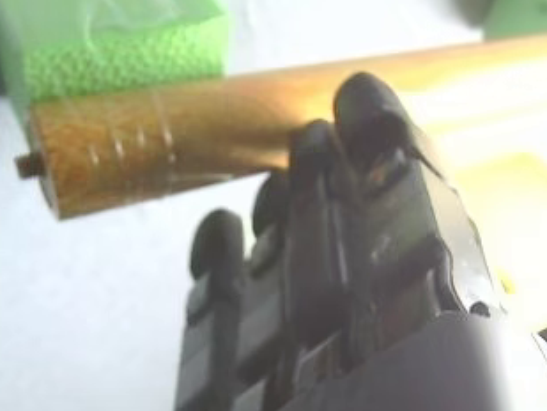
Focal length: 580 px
If I'm looking through this camera, how far away is point <137, 64> (centimeters)? A rough figure will do. Spell it out.
Sixteen centimetres.
Report the depth value at point <158, 314>. (Unit: centimeters) A rough figure will do. Spell it out.
Thirty-seven centimetres.
Please report the distance between the lens and point <264, 149>. (Unit: centimeters) A rough figure will do. Spell it out.
Seventeen centimetres.
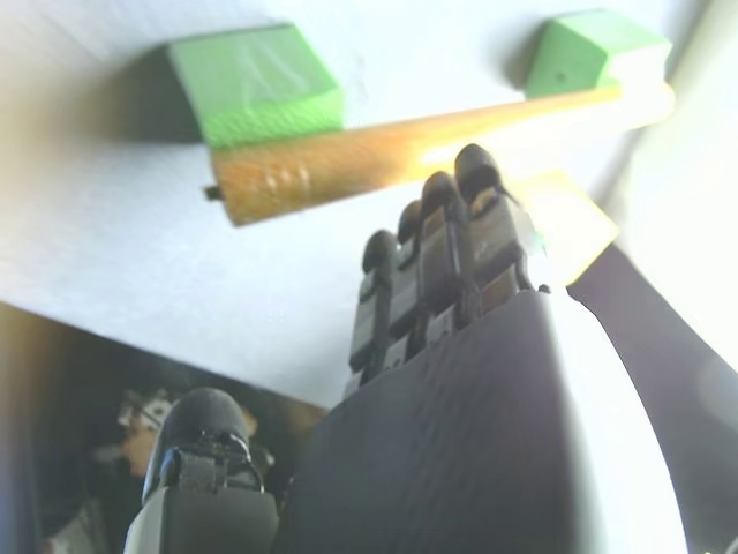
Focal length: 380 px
If I'm looking through this camera, how far away is point <343, 135> (centimeters)? A rough figure will do. Spell it out.
Sixteen centimetres.
Report the depth value at point <381, 88>. (Unit: centimeters) A rough figure will do. Spell it out.
Twenty-four centimetres.
Please report the distance between the lens and point <177, 281>. (Unit: centimeters) A rough figure will do. Spell it out.
Twenty-nine centimetres.
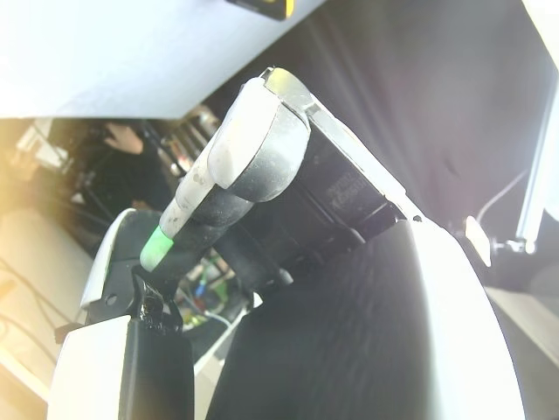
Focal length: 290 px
If I'm looking through this camera, how far away is point <526, 330> (centimeters)? A rough figure will do. Spell it out.
Eighty-three centimetres.
Report the depth value at point <85, 60>. (Unit: centimeters) A rough figure will do. Spell it out.
Thirty centimetres.
Please report the distance between the lens and point <168, 93>. (Unit: centimeters) A rough figure will do. Spell it out.
Fifty-two centimetres.
